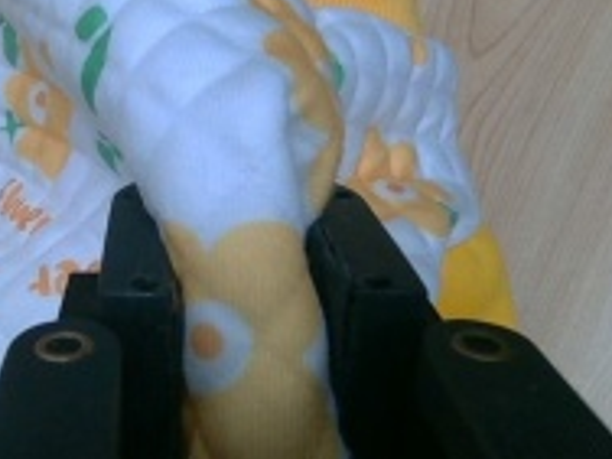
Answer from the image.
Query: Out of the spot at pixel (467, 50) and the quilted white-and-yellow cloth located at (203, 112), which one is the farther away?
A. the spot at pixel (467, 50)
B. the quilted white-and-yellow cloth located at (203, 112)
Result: A.
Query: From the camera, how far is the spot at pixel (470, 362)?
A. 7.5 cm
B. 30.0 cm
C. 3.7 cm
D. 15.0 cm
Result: A.
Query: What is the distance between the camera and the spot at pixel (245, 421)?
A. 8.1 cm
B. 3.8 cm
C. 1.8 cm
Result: A.
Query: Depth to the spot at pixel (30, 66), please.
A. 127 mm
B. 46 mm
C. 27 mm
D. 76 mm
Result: A.
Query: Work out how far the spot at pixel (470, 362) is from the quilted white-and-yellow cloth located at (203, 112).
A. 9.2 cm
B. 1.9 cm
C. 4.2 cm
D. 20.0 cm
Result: C.
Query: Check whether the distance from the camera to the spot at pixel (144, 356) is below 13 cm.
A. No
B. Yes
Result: B.
